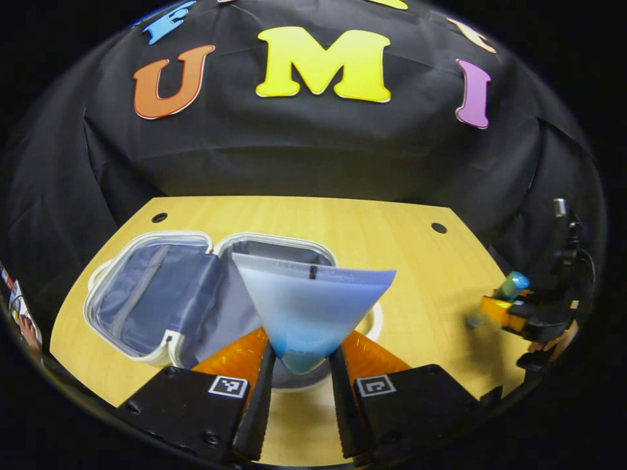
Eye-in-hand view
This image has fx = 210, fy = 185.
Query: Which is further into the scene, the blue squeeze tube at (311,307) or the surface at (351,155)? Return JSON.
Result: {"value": "surface at (351,155)"}
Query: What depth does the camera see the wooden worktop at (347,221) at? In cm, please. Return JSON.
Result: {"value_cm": 52.9}
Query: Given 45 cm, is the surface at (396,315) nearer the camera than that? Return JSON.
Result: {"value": true}
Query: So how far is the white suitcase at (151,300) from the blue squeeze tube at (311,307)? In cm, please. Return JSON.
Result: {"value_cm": 30.4}
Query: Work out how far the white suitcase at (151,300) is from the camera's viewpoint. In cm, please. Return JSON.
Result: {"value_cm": 23.0}
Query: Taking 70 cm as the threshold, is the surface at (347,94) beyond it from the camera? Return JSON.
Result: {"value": false}
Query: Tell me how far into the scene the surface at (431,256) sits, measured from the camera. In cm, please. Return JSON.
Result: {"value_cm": 43.9}
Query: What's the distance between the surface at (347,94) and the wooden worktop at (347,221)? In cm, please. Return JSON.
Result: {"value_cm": 37.6}
